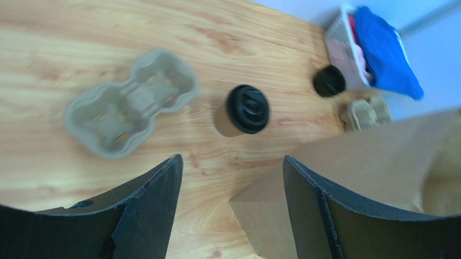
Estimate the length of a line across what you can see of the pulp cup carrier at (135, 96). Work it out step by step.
Real span ~ 20.7 cm
Edges: (82, 143), (179, 58)
Span in the image = sqrt((179 - 82)**2 + (143 - 58)**2) = 129 px
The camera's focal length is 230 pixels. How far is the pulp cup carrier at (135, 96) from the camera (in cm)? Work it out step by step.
Depth = focal length * real span / span in the image = 230 * 20.7 / 129 = 36.9 cm
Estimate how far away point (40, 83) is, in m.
0.336
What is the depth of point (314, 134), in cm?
62.5
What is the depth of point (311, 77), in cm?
68.4
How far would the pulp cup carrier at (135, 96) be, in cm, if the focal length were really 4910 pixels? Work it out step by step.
Depth = focal length * real span / span in the image = 4910 * 20.7 / 129 = 787.9 cm
